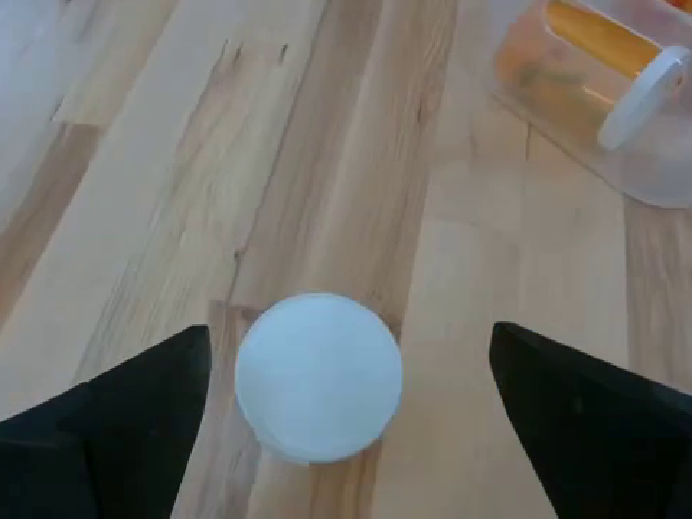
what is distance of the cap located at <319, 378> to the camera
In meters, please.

0.125 m.

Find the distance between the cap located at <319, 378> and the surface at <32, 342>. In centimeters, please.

15.6 cm.

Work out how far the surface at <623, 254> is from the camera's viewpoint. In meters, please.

0.213 m.

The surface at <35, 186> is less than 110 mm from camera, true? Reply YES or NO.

NO.

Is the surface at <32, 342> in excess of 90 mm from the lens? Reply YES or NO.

YES.

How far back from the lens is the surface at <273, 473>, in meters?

0.177 m.

